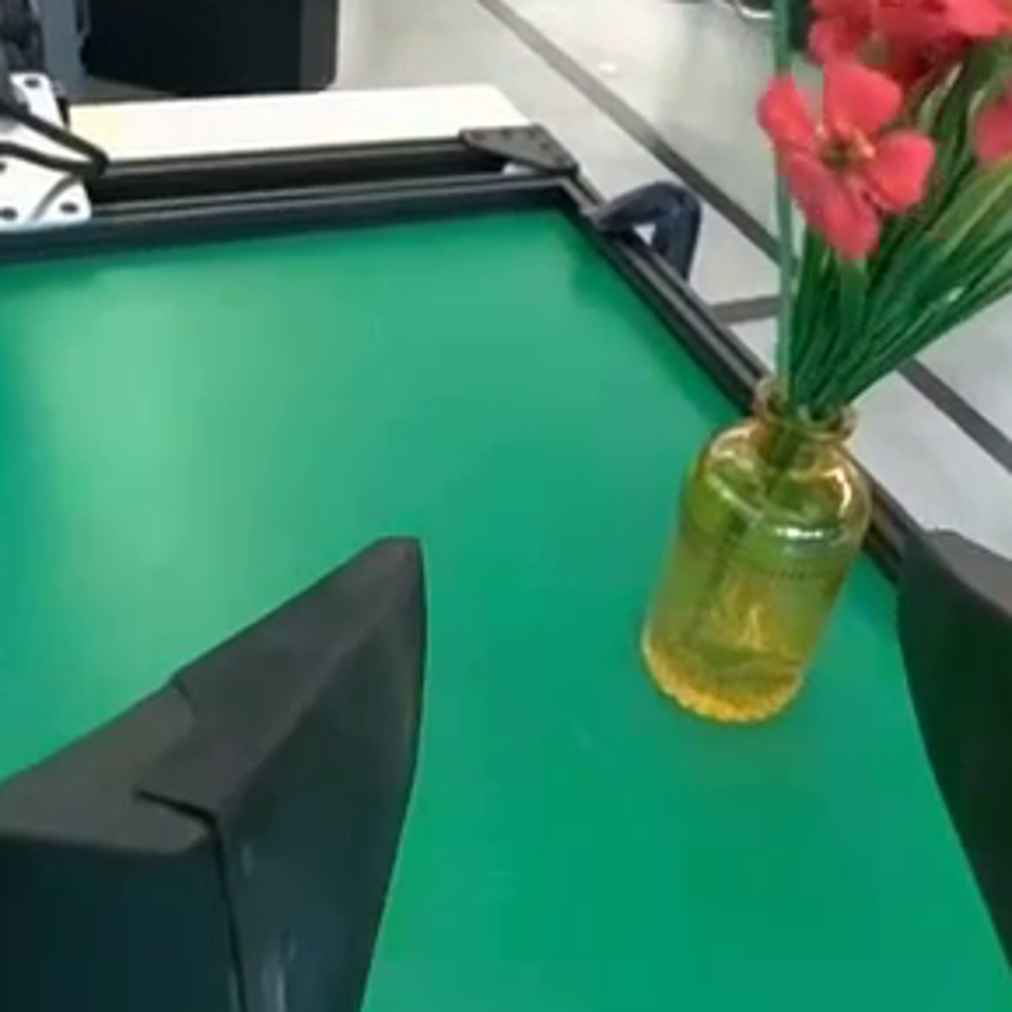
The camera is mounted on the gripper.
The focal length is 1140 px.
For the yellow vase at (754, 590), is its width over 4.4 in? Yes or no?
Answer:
No
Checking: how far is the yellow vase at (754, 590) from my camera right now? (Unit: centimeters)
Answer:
39 cm
